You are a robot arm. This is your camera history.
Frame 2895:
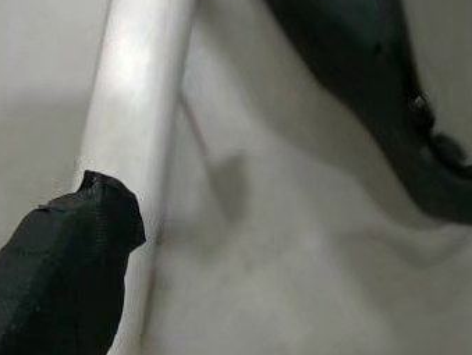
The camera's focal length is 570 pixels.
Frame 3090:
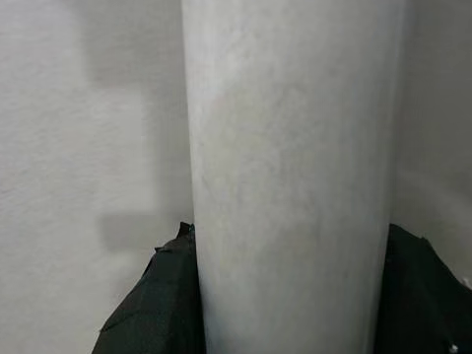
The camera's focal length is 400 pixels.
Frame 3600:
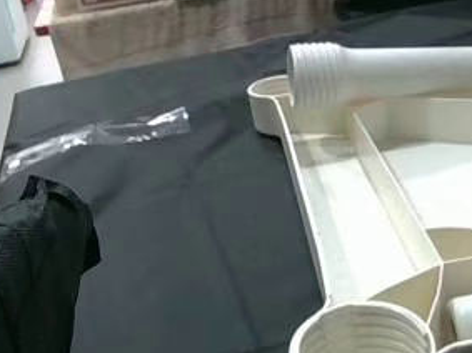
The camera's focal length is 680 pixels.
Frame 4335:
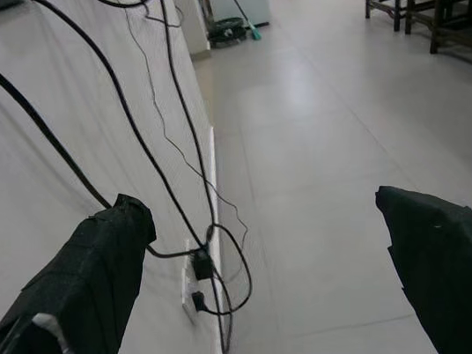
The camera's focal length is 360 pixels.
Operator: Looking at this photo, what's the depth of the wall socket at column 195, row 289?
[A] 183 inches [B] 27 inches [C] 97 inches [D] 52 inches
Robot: [B]
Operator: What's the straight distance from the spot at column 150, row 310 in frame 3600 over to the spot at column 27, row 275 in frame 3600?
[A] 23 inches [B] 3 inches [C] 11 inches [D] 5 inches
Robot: [C]
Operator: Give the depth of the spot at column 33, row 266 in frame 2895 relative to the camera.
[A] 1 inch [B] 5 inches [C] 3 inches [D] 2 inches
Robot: [C]
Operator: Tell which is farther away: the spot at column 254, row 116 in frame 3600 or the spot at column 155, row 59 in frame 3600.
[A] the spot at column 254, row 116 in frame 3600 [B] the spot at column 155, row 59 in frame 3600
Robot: [B]
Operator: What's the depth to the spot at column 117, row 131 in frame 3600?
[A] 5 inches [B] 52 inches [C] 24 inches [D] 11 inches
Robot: [C]
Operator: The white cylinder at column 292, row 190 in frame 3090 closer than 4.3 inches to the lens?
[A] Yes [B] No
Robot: [A]
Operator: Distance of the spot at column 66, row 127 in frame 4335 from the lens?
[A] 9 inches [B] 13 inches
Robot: [B]
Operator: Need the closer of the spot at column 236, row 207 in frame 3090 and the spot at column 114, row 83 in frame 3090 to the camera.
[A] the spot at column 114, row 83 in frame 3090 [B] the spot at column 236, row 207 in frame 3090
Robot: [B]
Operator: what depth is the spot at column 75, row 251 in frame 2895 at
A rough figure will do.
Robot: 3 inches.
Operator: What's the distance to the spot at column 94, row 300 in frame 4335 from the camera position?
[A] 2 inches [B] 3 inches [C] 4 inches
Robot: [B]
